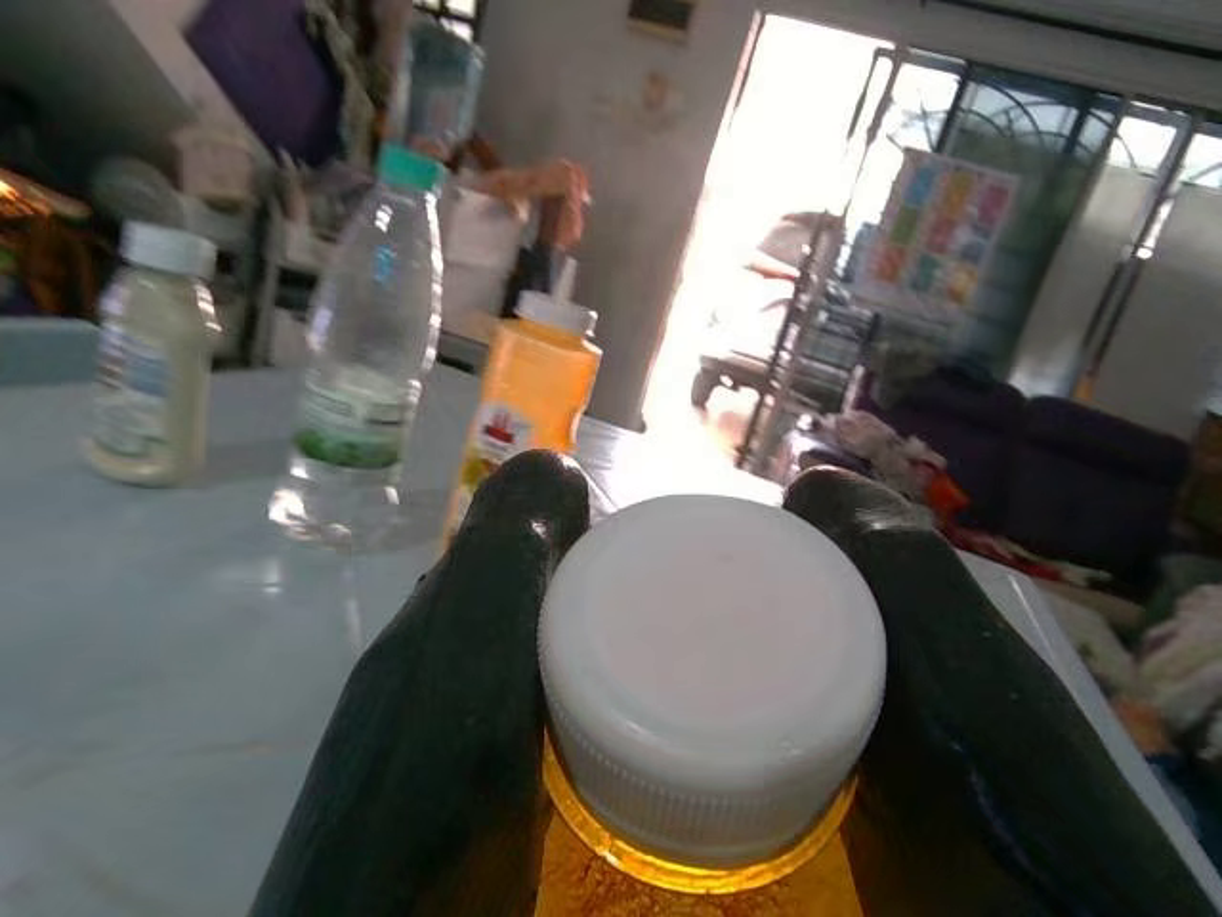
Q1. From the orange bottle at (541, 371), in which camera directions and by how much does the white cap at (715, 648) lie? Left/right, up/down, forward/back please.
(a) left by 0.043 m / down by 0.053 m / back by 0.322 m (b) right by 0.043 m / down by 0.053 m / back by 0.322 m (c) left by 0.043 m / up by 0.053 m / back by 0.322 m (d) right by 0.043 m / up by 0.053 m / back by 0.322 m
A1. b

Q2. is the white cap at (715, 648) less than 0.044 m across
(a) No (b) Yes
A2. b

